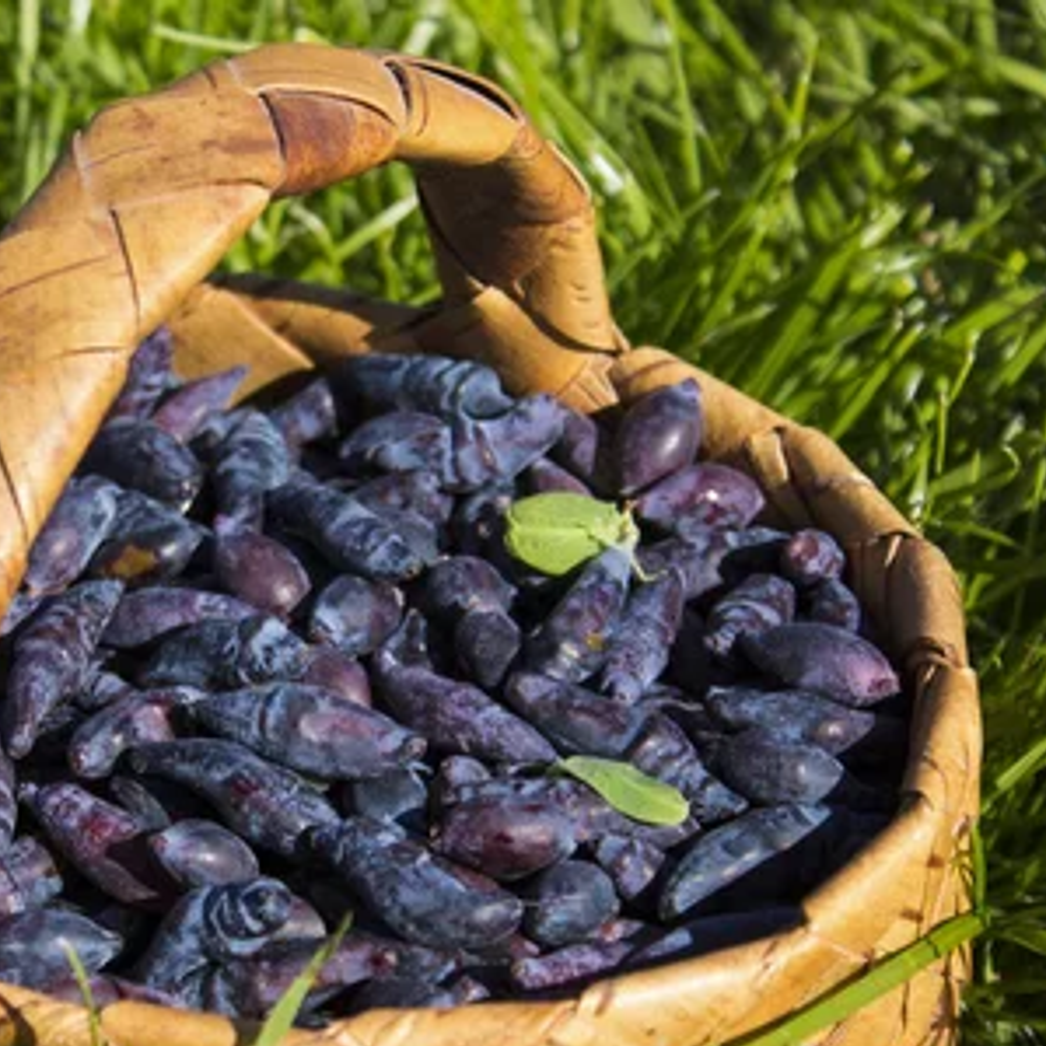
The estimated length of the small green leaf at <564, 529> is 0.8 inches.
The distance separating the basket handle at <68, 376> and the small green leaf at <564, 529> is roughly 4.6 inches.
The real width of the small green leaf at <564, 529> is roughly 0.5 inches.
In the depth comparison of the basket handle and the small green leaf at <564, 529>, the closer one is the basket handle.
